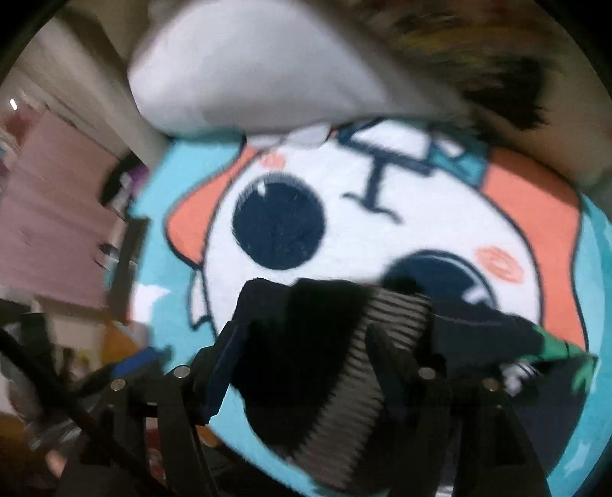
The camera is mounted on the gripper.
Give me the range from the camera to the spot at column 152, row 220. Use inches. Round it. Format: JSON -> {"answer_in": 11}
What's the camera depth reading for the spot at column 165, row 273? Use inches. Round it. Format: JSON -> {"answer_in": 10}
Camera distance of the spot at column 168, row 205? Use inches. Round it. Format: JSON -> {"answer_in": 11}
Can you tell how far the spot at column 217, row 384 is from the camera? Use inches. Round it. Format: JSON -> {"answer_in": 3}
Is the spot at column 399, row 311 less than 10 in from the camera? Format: JSON -> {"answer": true}
